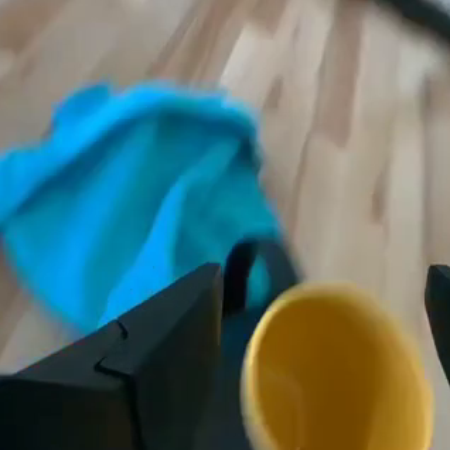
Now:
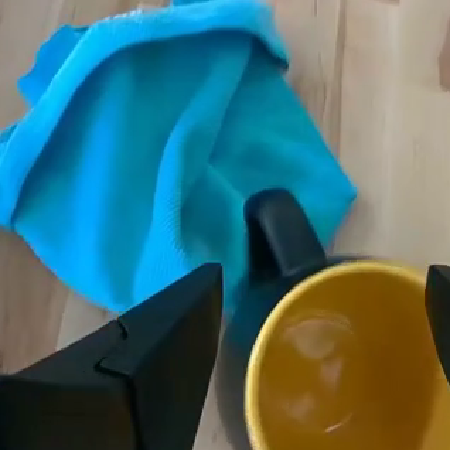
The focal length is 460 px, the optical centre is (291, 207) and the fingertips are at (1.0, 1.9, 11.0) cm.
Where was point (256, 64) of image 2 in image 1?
[237, 162]
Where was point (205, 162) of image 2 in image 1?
[193, 216]
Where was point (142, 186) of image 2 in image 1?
[138, 221]
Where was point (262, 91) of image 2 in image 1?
[238, 182]
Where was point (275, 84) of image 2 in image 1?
[248, 180]
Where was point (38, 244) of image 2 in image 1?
[24, 247]
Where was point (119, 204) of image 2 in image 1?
[115, 230]
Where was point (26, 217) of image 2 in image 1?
[21, 220]
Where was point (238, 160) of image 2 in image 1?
[211, 228]
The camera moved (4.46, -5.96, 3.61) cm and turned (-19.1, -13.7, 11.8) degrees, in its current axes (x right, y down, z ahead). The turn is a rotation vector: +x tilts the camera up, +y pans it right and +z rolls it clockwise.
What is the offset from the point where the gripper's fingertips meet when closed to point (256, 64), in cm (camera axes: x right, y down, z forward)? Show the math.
Same point in image 1: (237, 162)
Lens distortion: small
Corrected for the turn = (237, 162) rotated by (19.1, 13.7, -11.8) degrees = (322, -2)
Parallax in x = 322 − 256 = 66 px
Pixels from centre = 322 − 291 = 31 px
Depth = (focal length × move right − pixels from centre × move ahead) ÷ parallax = (460 × 4.46 − 31 × 3.61) ÷ 66 = (2051.6 − 111.91) ÷ 66 = 1939.69 ÷ 66 = 29.4 cm
Right of the camera = (x − centre x) × depth ÷ focal length = (256 − 291) × 29.4 ÷ 460 = -2.2 cm
Down from the camera = (y − centre y) × depth ÷ focal length = (64 − 207) × 29.4 ÷ 460 = -9.1 cm
From the fingertips = (right, down, depth) − fingertips = (-2.2, -9.1, 29.4) − (1.0, 1.9, 11.0) = (-3.2, -11.0, 18.4) cm
Is that point where the fingertips would close? no
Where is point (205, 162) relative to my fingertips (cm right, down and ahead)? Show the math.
Same point in image 1: (193, 216)
Lens distortion: small
Corrected for the turn = (193, 216) rotated by (19.1, 13.7, -11.8) degrees = (291, 69)
Parallax in y = 69 − 162 = -93 px
Pixels from centre = 69 − 207 = -138 px
Depth = (focal length × move down − pixels from centre × move ahead) ÷ parallax = (460 × (-5.96) − (-138) × 3.61) ÷ (-93) = (-2741.6 − (-498.18)) ÷ (-93) = -2243.42 ÷ (-93) = 24.1 cm
Right of the camera = (x − centre x) × depth ÷ focal length = (205 − 291) × 24.1 ÷ 460 = -4.5 cm
Down from the camera = (y − centre y) × depth ÷ focal length = (162 − 207) × 24.1 ÷ 460 = -2.4 cm
From the fingertips = (right, down, depth) − fingertips = (-4.5, -2.4, 24.1) − (1.0, 1.9, 11.0) = (-5.5, -4.3, 13.1) cm
Is that point where the fingertips would close? no
